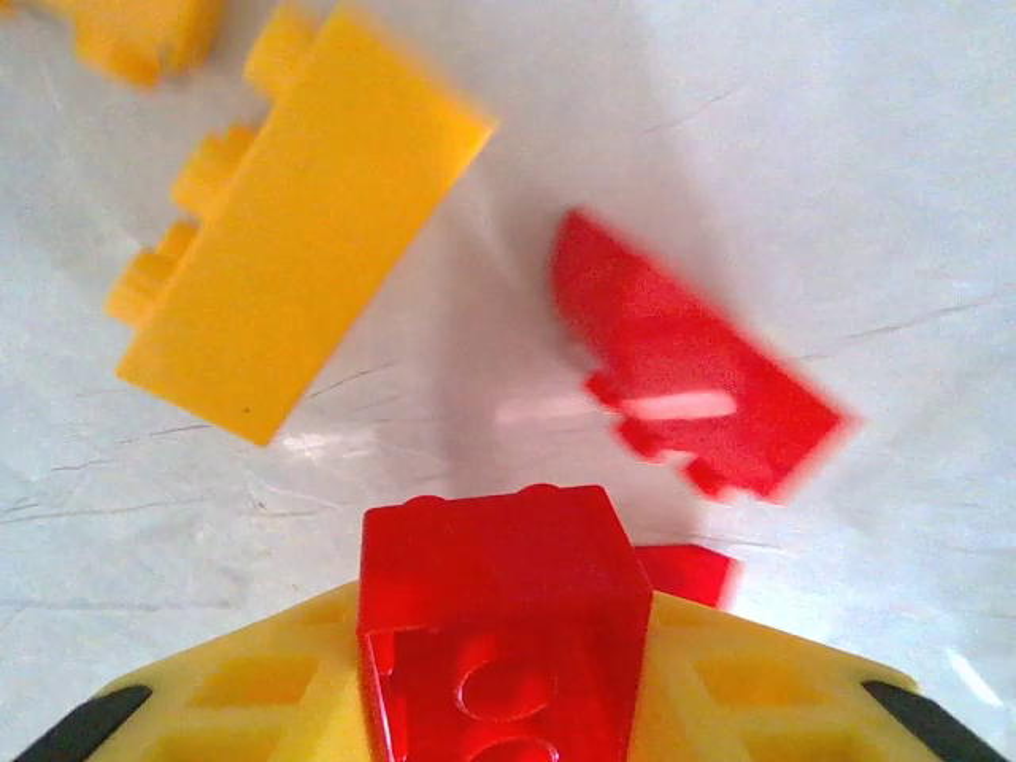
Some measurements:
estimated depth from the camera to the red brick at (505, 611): 6.6 cm
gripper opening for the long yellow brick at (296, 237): 2.3 cm
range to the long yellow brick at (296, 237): 6.7 cm
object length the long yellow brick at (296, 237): 4.6 cm
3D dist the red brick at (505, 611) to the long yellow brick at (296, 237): 4.6 cm
